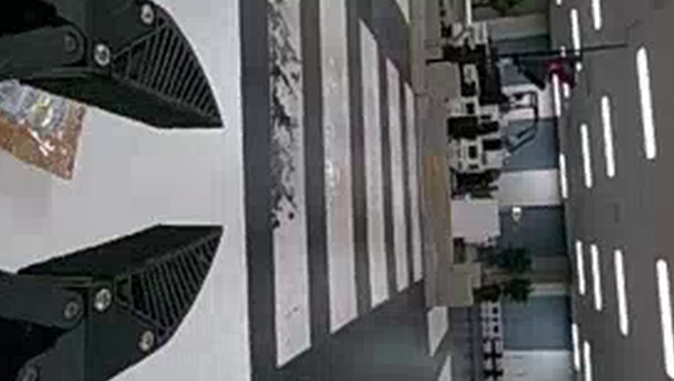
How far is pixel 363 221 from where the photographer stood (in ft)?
12.950

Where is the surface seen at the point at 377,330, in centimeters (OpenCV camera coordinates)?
(32.0, 107.0, 414.0)

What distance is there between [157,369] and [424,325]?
6.112 metres

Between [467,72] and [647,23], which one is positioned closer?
[647,23]

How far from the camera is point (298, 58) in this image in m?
2.891

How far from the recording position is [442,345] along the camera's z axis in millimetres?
7573

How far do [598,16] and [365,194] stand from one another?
603.3 centimetres

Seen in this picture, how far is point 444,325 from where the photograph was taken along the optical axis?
7867mm

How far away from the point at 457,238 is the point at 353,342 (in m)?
5.860

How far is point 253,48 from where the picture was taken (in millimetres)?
2393

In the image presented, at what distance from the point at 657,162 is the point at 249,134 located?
506.9 centimetres

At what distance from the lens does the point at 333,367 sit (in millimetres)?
3141

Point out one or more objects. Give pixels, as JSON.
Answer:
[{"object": "bag", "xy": [38, 127]}]

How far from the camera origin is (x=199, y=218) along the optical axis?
534 mm

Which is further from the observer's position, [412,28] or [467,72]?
[467,72]

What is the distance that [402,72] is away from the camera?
19.069 feet

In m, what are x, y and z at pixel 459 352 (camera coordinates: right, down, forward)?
(2.246, 2.960, 9.726)

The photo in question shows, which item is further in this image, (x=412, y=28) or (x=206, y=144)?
(x=412, y=28)
